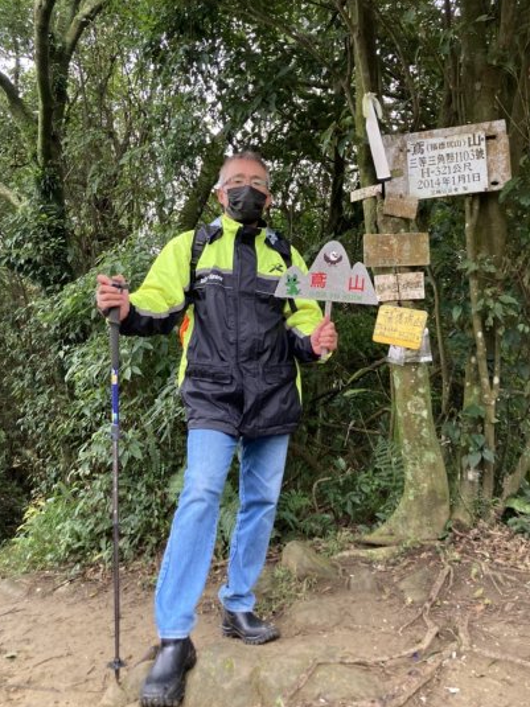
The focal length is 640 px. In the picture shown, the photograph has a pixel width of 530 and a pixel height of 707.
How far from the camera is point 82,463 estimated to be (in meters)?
5.28

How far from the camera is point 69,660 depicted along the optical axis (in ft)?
11.0

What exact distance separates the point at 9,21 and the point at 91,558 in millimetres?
9640

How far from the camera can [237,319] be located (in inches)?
119

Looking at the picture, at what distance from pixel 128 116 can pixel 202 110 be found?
9.78 ft

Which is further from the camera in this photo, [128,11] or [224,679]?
[128,11]

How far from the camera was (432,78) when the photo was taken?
4.68 metres

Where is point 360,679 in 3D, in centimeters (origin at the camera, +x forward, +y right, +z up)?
(261, 38, -132)

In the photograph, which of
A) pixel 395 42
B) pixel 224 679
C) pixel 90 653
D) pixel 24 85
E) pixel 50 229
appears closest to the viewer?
pixel 224 679

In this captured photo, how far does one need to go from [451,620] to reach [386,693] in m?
0.72

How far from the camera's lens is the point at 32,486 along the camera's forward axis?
10.9 meters

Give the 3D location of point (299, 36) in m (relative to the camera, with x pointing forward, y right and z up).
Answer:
(4.74, 0.26, 2.36)

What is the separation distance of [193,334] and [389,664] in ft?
5.57

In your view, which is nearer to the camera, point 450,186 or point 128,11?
point 450,186

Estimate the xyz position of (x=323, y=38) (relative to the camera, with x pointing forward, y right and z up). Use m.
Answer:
(5.14, 0.47, 2.54)

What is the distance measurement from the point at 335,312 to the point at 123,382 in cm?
174

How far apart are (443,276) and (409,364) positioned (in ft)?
2.75

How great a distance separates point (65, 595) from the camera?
4385mm

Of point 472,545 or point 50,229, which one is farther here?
point 50,229

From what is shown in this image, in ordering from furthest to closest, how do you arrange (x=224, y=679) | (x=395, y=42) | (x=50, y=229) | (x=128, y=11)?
(x=50, y=229) > (x=128, y=11) > (x=395, y=42) > (x=224, y=679)

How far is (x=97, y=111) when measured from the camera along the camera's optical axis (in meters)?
9.17

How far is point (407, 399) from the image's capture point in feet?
12.8

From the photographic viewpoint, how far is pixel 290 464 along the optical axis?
4738 mm
